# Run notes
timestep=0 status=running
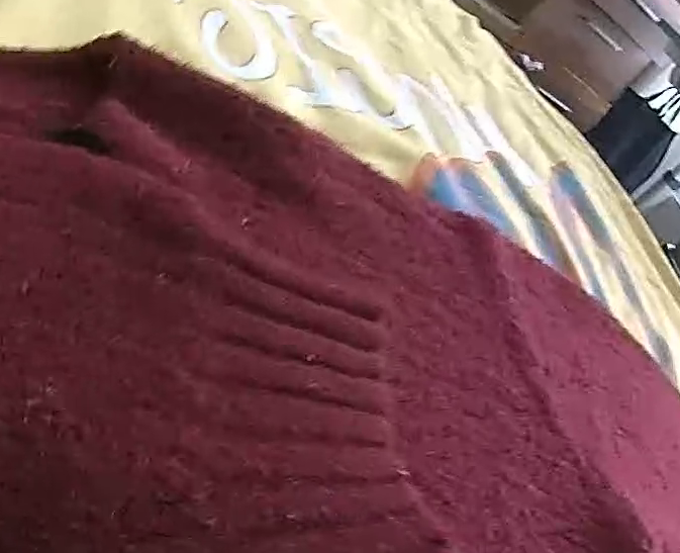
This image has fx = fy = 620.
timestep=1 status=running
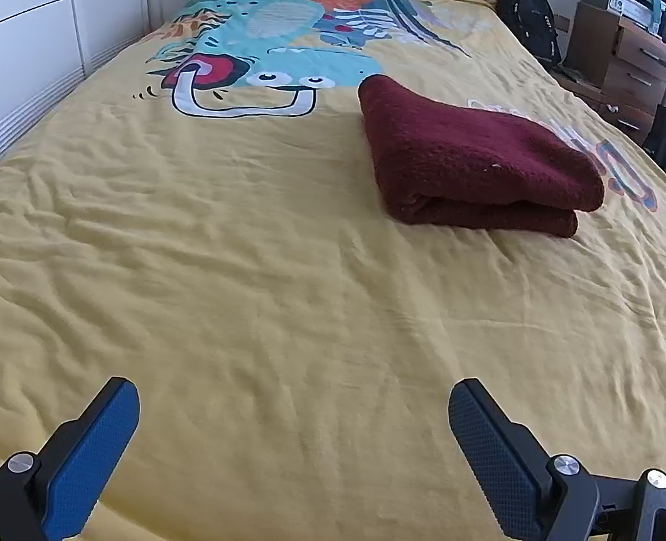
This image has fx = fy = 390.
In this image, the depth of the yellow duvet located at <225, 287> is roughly 31 centimeters.
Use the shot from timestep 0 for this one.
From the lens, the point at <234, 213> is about 20 centimeters away.
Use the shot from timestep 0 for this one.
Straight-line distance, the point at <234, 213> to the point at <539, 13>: 160 centimeters.
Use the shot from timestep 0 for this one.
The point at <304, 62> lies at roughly 35 centimeters from the camera.
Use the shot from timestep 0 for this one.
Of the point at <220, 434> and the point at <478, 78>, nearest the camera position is the point at <220, 434>.
